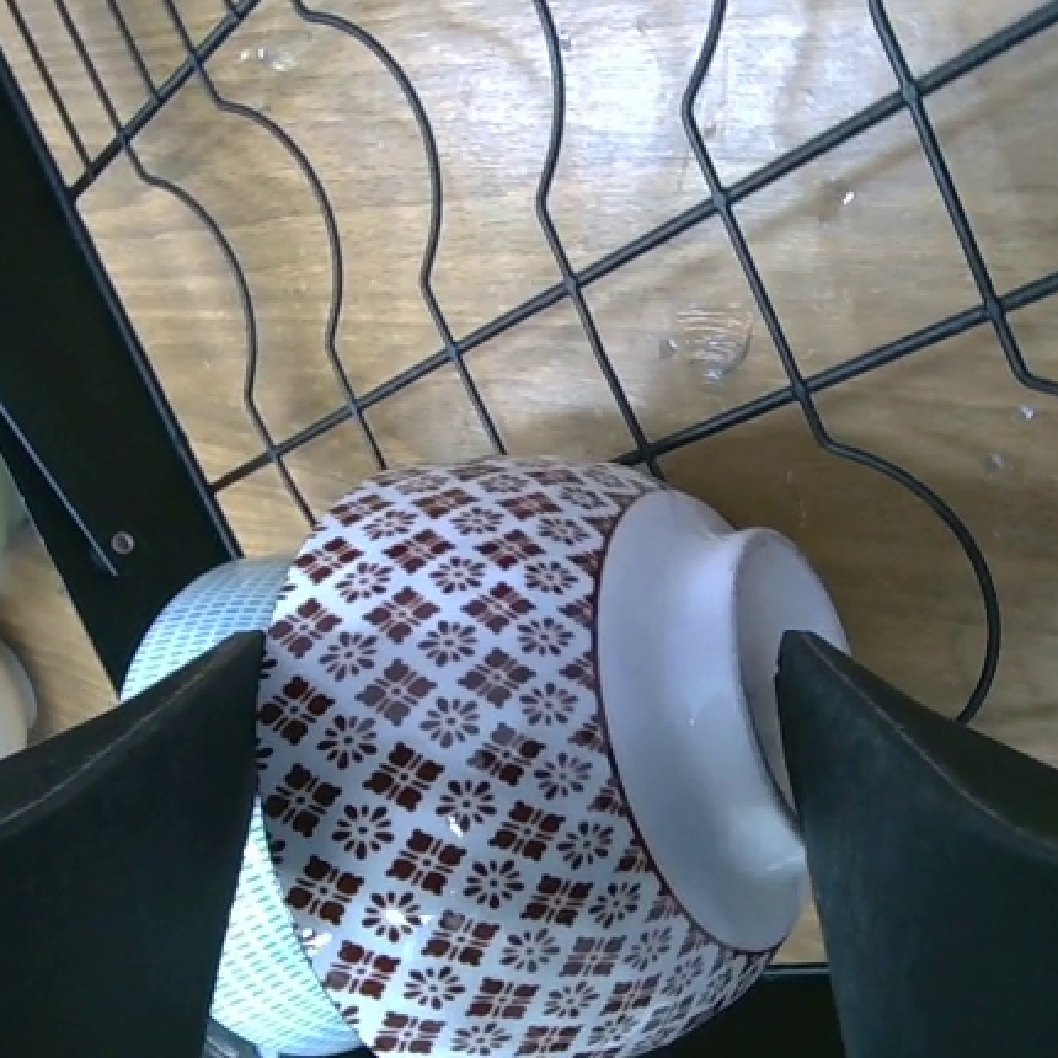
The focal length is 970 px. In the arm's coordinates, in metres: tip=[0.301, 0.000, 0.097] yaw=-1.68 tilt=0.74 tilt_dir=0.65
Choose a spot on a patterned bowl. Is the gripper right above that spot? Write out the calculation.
Patterned bowl: pixel (485, 768)
Spot straight below the gripper: (525, 654)
Error right in the picture ≈ 0.009 m, ignoring height (the point only appears left of the landing spot because of the viewpoint)
Error up in the picture ≈ -0.004 m
Picture right, in the arm's axes = (cos(yaw), sin(yaw)) = (cos(-1.68), sin(-1.68)) = (-0.109, -0.994)
Picture up, in the arm's axes = (-sin(yaw), cos(yaw)) = (0.994, -0.109)
Move = error right × picture right + error up × picture up = 0.009 × (-0.109, -0.994) + (-0.004) × (0.994, -0.109) = (-0.005, -0.009) m
Goal = tip + move = (0.301, 0.000) + (-0.005, -0.009) = (0.296, -0.009) m
Length of the move = √((-0.005)² + (-0.009)²) = 0.010 m
Lined up (within 0.02 m)? 0.010 < 0.02, so yes
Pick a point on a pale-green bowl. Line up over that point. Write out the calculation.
Pale-green bowl: pixel (274, 978)
Spot straight below the gripper: (525, 654)
Error right in the picture ≈ -0.038 m
Error up in the picture ≈ -0.064 m
Picture right, in the arm's axes = (cos(yaw), sin(yaw)) = (cos(-1.68), sin(-1.68)) = (-0.109, -0.994)
Picture up, in the arm's axes = (-sin(yaw), cos(yaw)) = (0.994, -0.109)
Move = error right × picture right + error up × picture up = -0.038 × (-0.109, -0.994) + (-0.064) × (0.994, -0.109) = (-0.059, 0.045) m
Goal = tip + move = (0.301, 0.000) + (-0.059, 0.045) = (0.242, 0.045) m
Length of the move = √((-0.059)² + 0.045²) = 0.074 m
Already lined up (within 0.02 m)? 0.074 ≥ 0.02, so no
